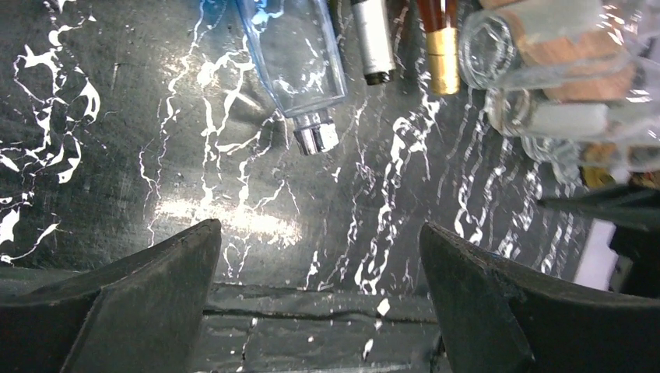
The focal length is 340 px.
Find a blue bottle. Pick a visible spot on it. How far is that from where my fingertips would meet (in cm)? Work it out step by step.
Where the fingertips would meet: at (318, 229), depth: about 14.9 cm
Blue bottle: at (287, 26), depth: about 22.9 cm
Ahead = object depth - fingertip depth = 22.9 - 14.9 = 8.0 cm
Right of the fingertips: about -2.3 cm
Down from the fingertips: about -13.0 cm
Distance = sqrt(ahead^2 + right^2 + down^2) = sqrt(8.0^2 + (-2.3)^2 + (-13.0)^2) = 15.4 cm
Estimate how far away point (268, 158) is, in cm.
32.5
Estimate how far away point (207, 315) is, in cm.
33.0
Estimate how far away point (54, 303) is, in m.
0.060
